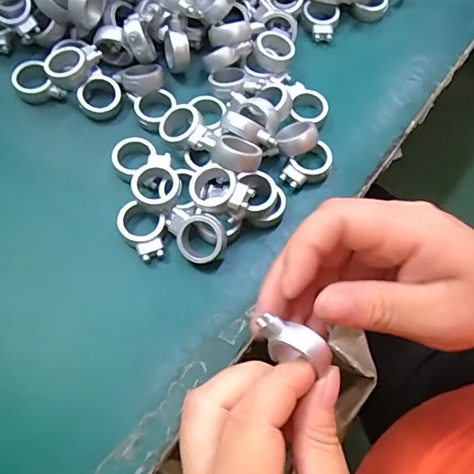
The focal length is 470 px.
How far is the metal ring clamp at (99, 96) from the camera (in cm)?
29.3
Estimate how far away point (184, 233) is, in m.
0.248
